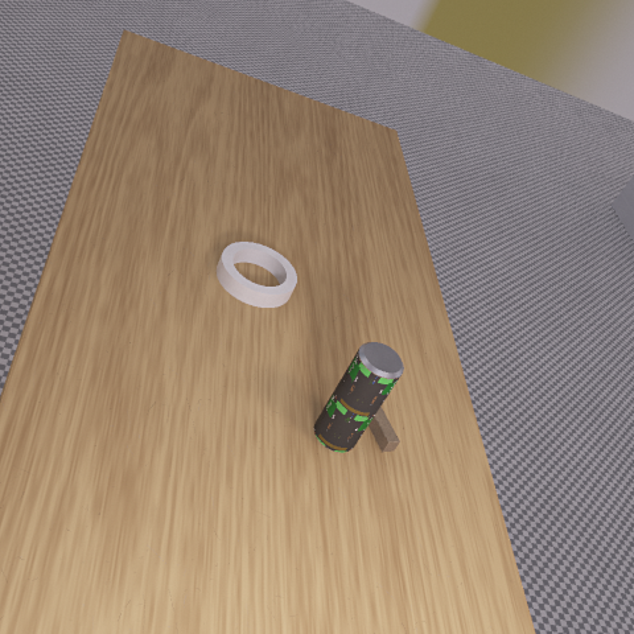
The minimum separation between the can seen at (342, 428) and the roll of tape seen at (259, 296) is 18.8 cm.
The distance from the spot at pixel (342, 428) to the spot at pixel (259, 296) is 23.9 cm.
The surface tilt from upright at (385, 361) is 90°.
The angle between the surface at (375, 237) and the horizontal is 0°.
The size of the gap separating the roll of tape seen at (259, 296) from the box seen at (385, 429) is 18.7 cm.
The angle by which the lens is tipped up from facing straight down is 54°.
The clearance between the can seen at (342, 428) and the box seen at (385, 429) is 2.8 cm.
